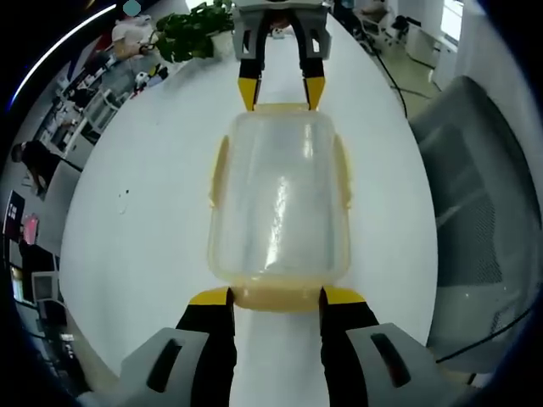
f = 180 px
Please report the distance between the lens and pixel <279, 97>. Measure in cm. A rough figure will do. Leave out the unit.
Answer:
33
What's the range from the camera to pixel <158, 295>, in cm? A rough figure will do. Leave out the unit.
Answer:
21
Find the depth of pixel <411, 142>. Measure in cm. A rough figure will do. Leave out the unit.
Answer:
24
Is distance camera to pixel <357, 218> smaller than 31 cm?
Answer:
Yes
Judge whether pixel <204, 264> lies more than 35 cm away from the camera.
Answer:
No
